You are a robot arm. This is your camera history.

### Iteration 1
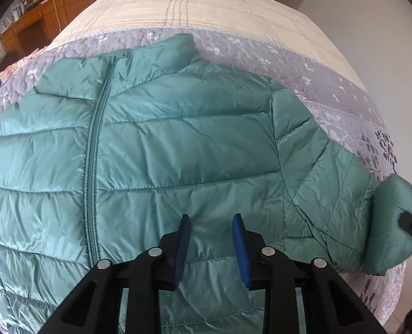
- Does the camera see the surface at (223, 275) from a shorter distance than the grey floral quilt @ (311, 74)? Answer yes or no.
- yes
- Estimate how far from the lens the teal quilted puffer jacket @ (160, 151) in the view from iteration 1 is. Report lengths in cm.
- about 12.7 centimeters
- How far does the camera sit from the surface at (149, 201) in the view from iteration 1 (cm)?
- about 11.6 centimeters

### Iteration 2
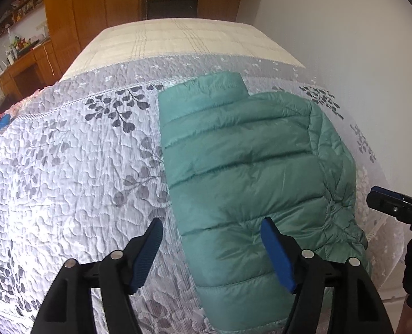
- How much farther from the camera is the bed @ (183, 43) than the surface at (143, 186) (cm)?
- about 27.5 centimeters
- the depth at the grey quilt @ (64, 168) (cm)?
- about 24.0 centimeters
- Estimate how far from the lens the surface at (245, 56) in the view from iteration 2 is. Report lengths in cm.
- about 50.5 centimeters
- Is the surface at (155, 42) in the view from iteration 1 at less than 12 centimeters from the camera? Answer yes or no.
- no
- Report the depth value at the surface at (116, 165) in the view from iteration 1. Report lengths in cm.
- about 11.8 centimeters
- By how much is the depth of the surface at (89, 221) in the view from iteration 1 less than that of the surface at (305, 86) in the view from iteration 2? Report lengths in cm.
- 36.1 centimeters
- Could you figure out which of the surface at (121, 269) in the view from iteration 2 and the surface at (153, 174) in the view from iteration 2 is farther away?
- the surface at (153, 174) in the view from iteration 2
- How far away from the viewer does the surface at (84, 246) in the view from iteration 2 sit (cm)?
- about 18.4 centimeters
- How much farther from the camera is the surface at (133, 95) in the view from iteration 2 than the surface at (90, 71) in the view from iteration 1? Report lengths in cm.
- 19.6 centimeters
